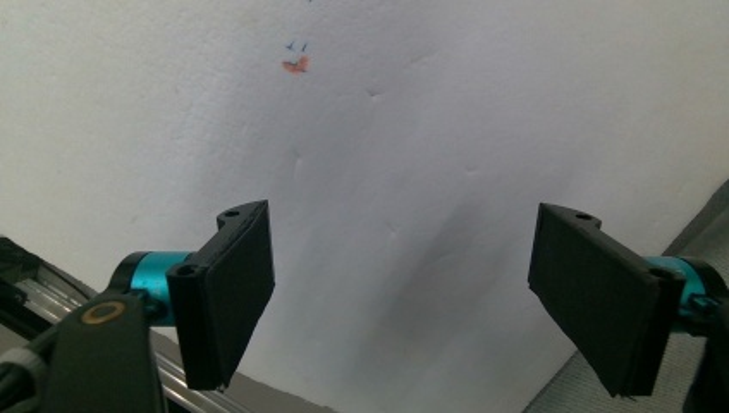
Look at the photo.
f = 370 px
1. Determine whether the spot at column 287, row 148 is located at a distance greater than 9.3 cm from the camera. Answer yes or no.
yes
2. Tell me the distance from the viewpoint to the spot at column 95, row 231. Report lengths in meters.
It's about 0.17 m away.
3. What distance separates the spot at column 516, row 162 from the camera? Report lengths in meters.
Maybe 0.14 m.
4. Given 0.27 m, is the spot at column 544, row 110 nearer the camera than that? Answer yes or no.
yes
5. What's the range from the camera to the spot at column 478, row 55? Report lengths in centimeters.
I'd say 13 cm.
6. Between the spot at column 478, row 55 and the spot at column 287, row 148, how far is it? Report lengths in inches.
roughly 3 in
